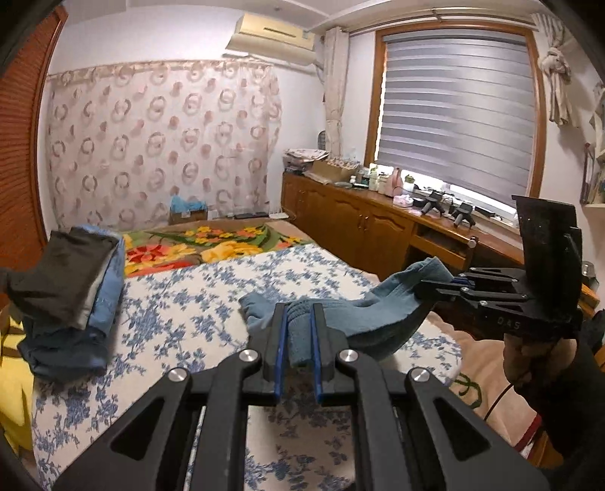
camera-to-blue-flowered bed cover at (182, 306) distance (feet) = 1
range the surface at (316, 89) to the surface at (458, 232) (feet) = 7
the surface at (171, 111)–the wooden sideboard at (378, 230) distance (feet) = 6
